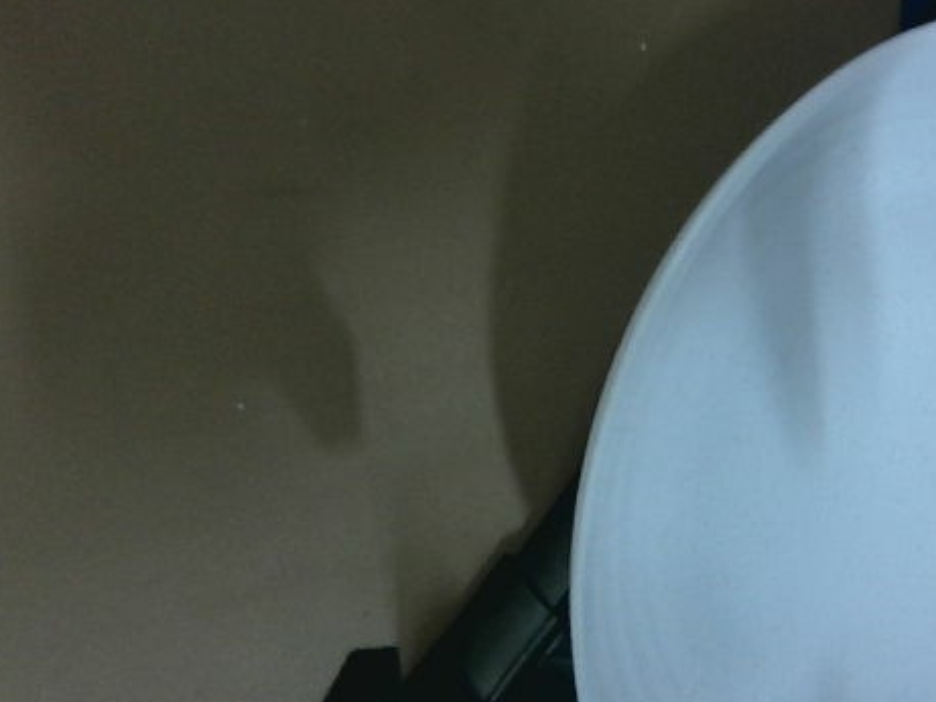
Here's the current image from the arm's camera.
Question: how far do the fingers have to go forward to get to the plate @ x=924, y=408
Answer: 2.5 in

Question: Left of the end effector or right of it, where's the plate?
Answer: right

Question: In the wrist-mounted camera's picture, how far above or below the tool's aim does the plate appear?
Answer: up: 1.3 in

